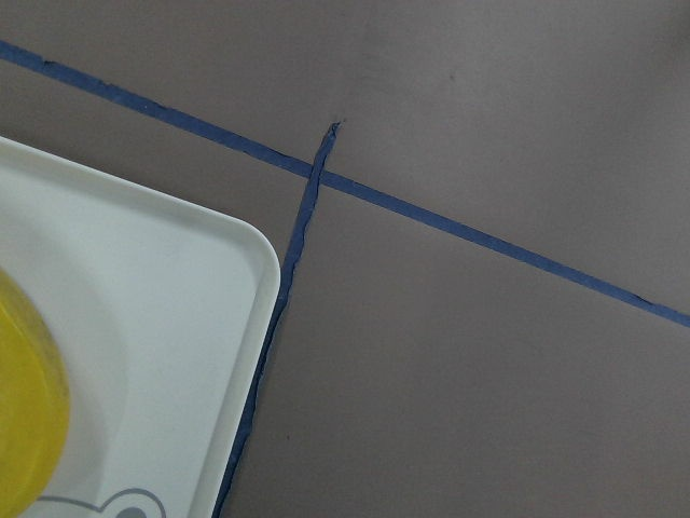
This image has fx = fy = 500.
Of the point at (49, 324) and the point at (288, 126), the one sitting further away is the point at (288, 126).
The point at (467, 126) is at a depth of 37.6 cm.
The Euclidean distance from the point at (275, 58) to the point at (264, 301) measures 15.9 cm.
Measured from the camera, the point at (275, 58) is 32.8 cm away.
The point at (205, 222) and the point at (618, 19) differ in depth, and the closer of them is the point at (205, 222).
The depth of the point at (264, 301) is 30.1 cm.
